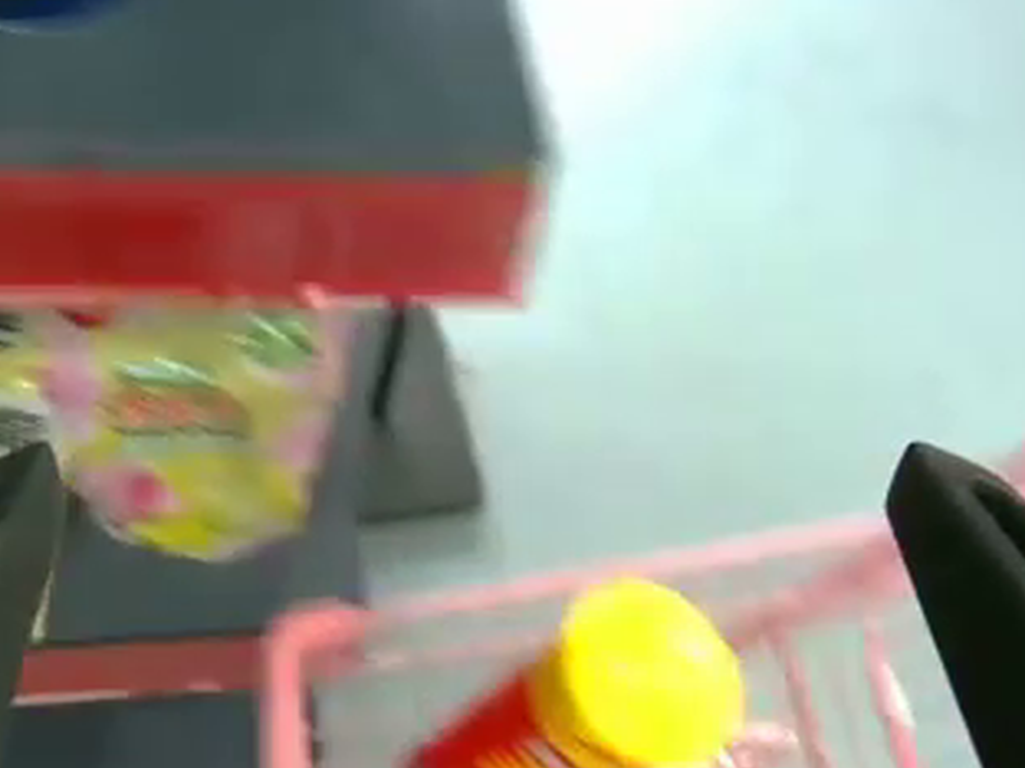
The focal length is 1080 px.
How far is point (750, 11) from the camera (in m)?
1.923
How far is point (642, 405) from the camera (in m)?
1.511
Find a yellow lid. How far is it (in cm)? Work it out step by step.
Location: (648, 667)
Endpoints: (652, 585), (652, 766)
Size in the image = 766 - 585 = 181 px
Real size ~ 6.5 cm
Distance from the camera = focal length * real size / size in the image = 1080 * 6.5 / 181 = 38.8 cm
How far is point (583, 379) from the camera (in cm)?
151.6
